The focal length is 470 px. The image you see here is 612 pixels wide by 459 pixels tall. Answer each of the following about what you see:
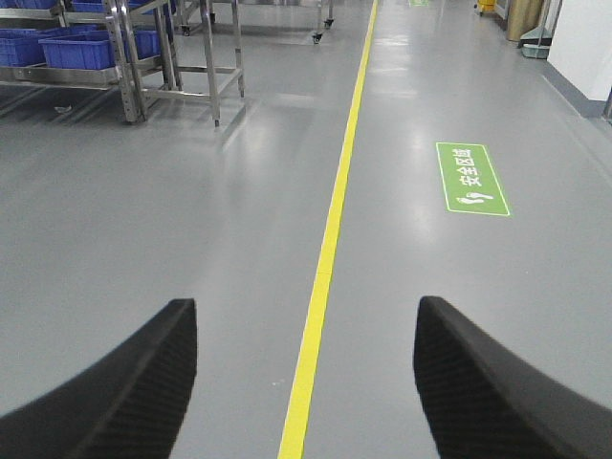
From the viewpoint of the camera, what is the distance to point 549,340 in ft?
4.76

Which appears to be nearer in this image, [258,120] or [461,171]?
[461,171]

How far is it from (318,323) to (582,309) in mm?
877

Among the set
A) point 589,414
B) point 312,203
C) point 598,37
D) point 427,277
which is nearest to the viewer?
point 589,414

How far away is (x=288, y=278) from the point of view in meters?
1.68

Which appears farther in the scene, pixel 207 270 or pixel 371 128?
pixel 371 128

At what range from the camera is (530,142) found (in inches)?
108.38

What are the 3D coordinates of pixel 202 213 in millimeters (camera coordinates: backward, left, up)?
(-2047, 446, 1)

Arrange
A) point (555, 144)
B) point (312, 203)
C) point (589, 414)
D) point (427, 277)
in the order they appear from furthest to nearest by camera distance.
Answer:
point (555, 144), point (312, 203), point (427, 277), point (589, 414)

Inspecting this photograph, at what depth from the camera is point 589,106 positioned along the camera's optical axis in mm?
3081

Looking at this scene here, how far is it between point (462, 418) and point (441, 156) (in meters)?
2.59

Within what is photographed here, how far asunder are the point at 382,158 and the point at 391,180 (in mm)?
248

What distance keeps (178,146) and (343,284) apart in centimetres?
144.4

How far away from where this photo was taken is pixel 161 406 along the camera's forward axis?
0.10m

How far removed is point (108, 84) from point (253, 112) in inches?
34.81

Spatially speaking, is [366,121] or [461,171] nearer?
[461,171]

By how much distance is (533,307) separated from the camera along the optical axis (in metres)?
1.58

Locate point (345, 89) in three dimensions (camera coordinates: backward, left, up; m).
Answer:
(-3.555, -0.304, 0.938)

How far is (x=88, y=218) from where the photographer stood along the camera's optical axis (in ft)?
6.58

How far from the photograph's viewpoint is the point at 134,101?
115.25 inches

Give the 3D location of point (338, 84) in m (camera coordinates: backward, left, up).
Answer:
(-3.644, -0.260, 0.998)

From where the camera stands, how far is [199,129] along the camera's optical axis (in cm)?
286.6

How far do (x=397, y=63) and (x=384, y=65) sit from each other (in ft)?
0.47
